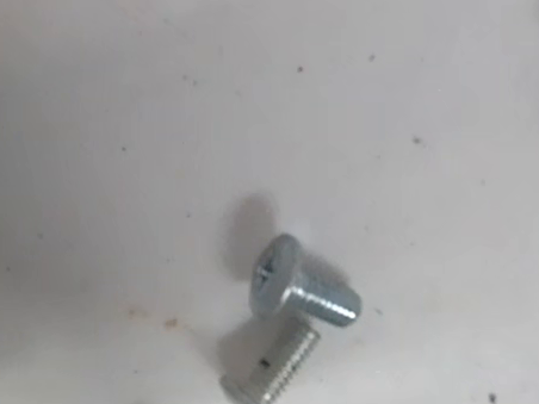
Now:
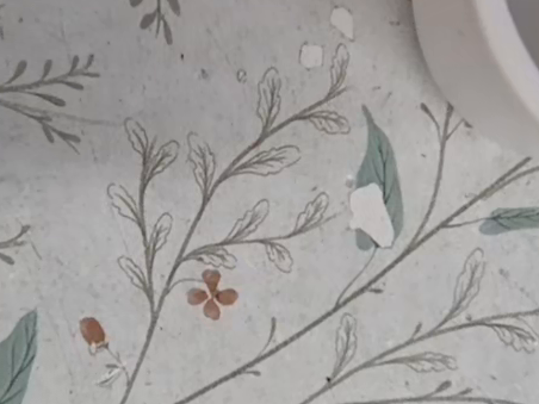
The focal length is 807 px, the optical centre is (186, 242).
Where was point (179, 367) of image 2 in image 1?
out of view
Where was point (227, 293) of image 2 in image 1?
out of view
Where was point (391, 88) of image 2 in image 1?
out of view
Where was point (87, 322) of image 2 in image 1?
out of view
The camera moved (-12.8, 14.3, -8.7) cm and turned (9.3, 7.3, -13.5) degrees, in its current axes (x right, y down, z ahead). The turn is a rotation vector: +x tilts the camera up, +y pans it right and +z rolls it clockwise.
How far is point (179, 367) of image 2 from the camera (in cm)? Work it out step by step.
Same point in image 1: out of view, so can't triangulate
Depth ≈ 21.6 cm
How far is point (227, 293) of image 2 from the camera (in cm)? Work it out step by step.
Same point in image 1: out of view, so can't triangulate
Depth ≈ 21.6 cm
